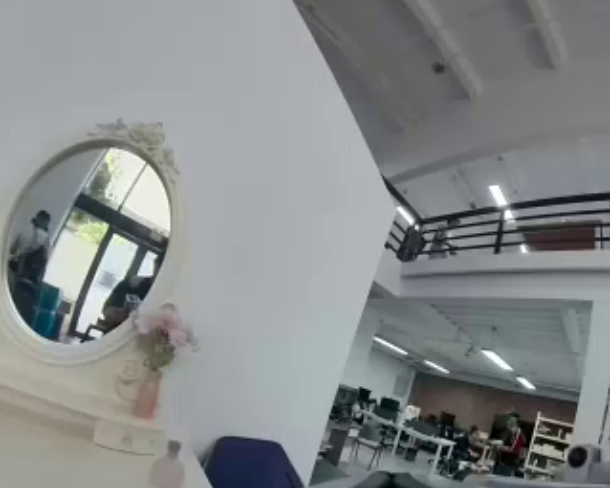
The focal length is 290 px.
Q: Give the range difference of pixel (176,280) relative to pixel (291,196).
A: approximately -0.26 m
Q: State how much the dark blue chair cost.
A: The photo can't show that.
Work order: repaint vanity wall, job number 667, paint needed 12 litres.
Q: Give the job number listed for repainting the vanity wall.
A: The job number is 667.
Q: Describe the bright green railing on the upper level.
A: The railing is black, not green.
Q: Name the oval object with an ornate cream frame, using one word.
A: Mirror
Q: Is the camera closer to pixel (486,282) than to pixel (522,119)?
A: yep
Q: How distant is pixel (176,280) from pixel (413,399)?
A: approximately 5.71 m
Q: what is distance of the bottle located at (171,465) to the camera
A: approximately 0.51 m
